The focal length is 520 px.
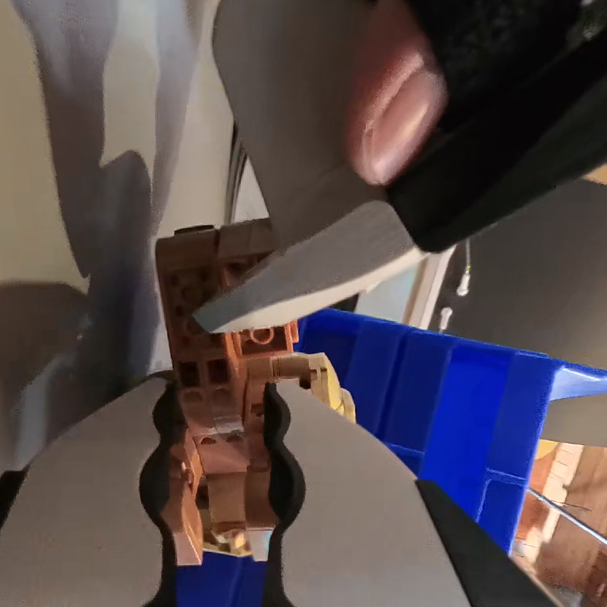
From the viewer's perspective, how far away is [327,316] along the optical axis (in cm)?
29.5

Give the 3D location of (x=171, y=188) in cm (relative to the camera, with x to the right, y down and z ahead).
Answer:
(-4.7, -3.7, 18.8)

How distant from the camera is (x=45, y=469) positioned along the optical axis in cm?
8.4

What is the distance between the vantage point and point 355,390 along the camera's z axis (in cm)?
28.0

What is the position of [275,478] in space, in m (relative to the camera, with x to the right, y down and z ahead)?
(-0.006, 0.035, 0.100)

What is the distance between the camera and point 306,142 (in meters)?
0.11

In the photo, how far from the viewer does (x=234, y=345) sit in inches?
5.50

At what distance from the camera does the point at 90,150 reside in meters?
0.13

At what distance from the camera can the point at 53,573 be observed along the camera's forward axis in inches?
2.50

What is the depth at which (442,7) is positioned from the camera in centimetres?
9.2

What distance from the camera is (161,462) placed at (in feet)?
0.32

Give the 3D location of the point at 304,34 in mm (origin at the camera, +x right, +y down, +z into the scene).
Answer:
(-1, -46, 109)
